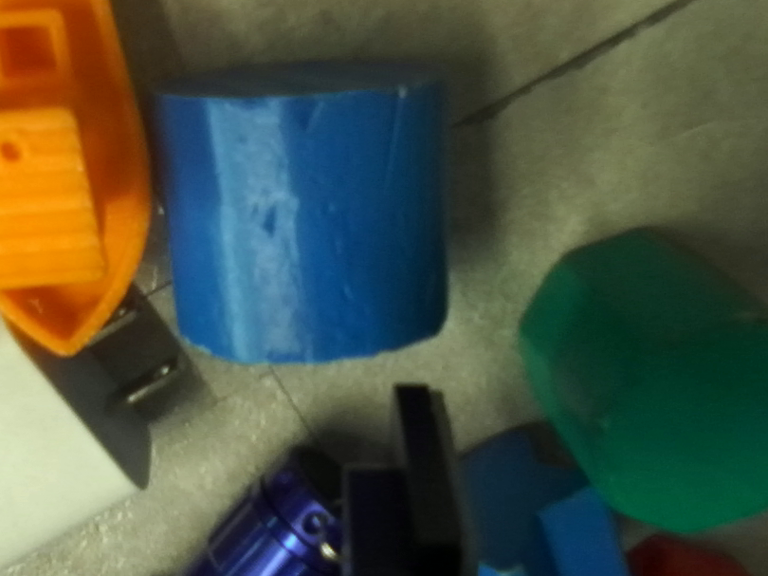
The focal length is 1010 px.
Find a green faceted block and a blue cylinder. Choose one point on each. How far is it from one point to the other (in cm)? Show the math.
Green faceted block: pixel (679, 380), depth ≈ 15.1 cm
Blue cylinder: pixel (300, 146), depth ≈ 14.0 cm
Offset across the image ≈ 6.5 cm
Depth offset = 15.1 - 14.0 = 1.1 cm
Straight-line distance = √(offset across the image² + depth offset²) = √(6.5² + 1.1²) = 6.6 cm
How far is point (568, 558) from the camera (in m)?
0.179
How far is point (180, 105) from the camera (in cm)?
14.2
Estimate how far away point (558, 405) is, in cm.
17.1
